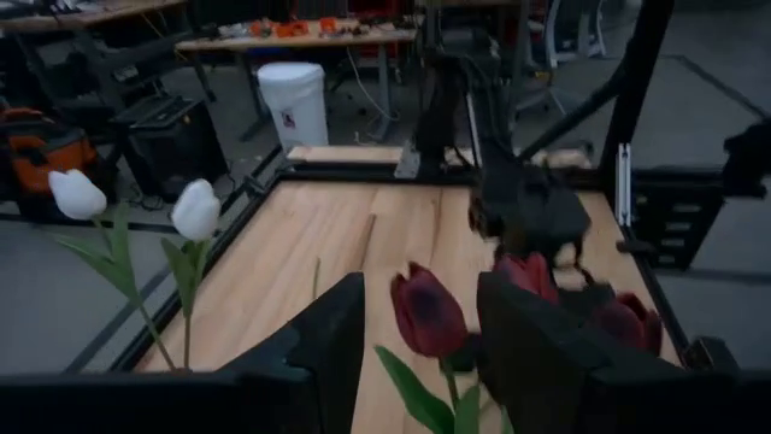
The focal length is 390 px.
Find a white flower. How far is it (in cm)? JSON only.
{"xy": [81, 199], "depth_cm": 35.5}
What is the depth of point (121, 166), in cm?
279.7
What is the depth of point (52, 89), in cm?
308.7
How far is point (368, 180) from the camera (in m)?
0.907
